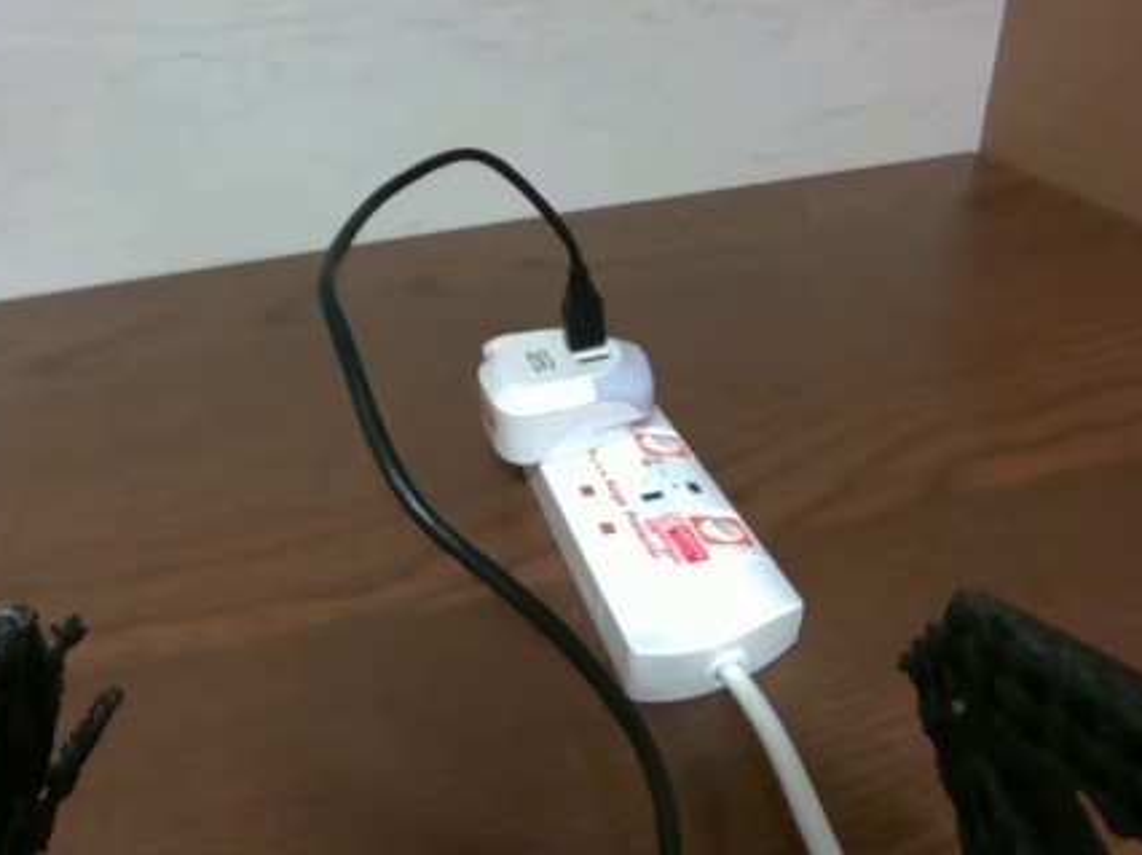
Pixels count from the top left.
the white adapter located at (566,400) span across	0.068 metres
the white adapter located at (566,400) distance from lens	0.341 metres
